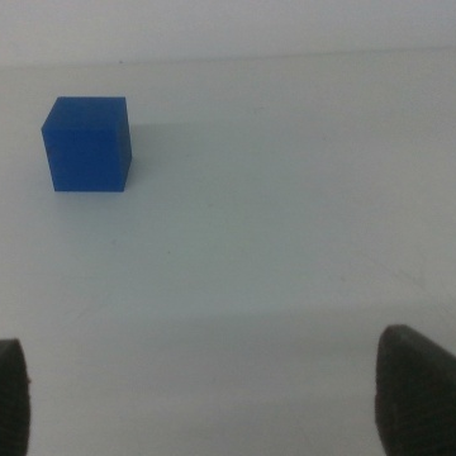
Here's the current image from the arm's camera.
Operator check: the blue cube left or right of TCP? Answer in a sentence.

It's left for the blue cube.

How much further along its pointing direction must the tool tip go to reach the level of the blue cube, in inches? Tell me briefly.

10.4 inches in the pointing direction.

